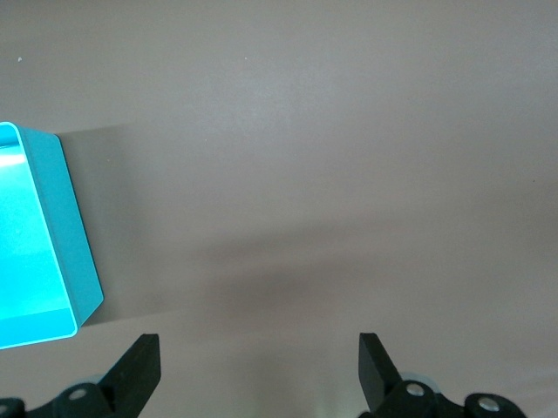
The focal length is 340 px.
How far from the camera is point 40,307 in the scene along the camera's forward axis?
611mm

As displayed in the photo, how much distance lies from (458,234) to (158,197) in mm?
535

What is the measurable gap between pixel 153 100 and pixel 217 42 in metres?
0.141

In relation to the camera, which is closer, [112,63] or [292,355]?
[112,63]

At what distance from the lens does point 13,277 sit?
0.598 m

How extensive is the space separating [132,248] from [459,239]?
1.918 ft

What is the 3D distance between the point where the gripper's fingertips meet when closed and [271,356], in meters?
0.523

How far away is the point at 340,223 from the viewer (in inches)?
23.52

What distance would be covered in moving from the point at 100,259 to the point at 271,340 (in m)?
0.343

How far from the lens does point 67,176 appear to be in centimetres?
56.2

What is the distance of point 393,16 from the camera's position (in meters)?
0.536

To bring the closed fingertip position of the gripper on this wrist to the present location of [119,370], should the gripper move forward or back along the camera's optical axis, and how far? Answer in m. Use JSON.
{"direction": "back", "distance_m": 0.045}

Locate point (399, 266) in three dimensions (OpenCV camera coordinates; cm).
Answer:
(21.5, 9.7, 61.5)

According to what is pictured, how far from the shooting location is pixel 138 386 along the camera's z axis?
0.422ft

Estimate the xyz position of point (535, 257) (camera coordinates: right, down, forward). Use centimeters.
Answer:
(46.9, 8.2, 61.8)

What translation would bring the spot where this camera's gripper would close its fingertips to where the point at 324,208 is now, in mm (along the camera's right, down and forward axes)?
(86, -70, 427)

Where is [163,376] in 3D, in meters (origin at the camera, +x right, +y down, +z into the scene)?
(-0.227, 0.316, 0.645)

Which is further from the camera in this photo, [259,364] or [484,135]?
[259,364]

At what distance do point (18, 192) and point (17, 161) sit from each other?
0.170ft

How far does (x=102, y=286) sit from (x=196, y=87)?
0.390 metres

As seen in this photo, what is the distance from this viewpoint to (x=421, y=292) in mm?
625

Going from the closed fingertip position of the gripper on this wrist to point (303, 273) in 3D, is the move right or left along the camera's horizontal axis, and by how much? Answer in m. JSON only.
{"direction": "right", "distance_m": 0.051}

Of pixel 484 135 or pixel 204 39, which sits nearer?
pixel 204 39

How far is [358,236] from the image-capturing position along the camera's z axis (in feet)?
1.977

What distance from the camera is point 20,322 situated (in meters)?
0.590
